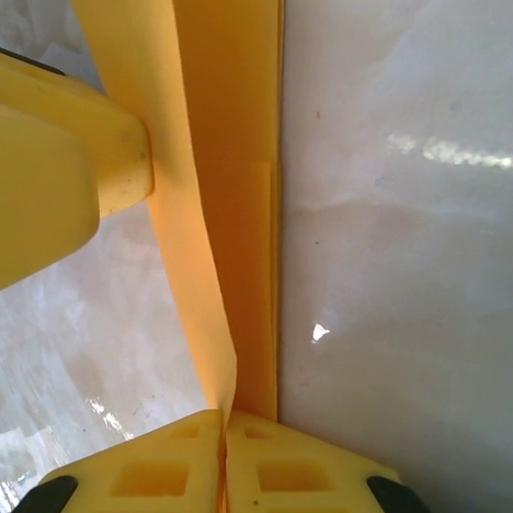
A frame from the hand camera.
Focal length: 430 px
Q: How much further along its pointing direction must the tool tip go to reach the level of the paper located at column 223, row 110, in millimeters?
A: 7 millimeters
